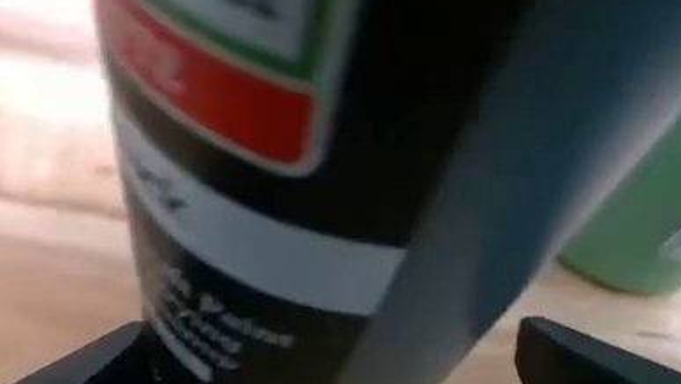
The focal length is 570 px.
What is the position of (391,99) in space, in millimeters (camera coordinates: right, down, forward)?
(3, -6, 41)

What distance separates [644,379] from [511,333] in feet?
0.185

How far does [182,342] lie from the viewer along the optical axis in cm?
7.1

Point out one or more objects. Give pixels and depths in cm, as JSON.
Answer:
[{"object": "red-and-white label", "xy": [229, 101], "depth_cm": 4.4}]

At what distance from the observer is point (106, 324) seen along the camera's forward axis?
0.116 m

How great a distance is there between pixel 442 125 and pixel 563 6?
0.035ft

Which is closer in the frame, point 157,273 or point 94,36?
point 157,273

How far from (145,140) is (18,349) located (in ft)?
0.265

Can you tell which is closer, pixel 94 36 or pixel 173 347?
pixel 173 347

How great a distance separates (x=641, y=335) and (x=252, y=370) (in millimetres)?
115

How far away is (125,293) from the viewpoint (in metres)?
0.121

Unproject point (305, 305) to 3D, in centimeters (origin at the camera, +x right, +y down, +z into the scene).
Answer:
(-0.4, 1.1, 5.6)

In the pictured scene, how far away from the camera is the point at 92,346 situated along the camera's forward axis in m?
0.087

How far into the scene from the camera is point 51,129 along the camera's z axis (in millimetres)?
148

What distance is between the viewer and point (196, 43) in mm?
43

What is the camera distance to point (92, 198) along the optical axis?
136mm

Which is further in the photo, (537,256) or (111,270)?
(111,270)

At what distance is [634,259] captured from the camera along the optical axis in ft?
0.425
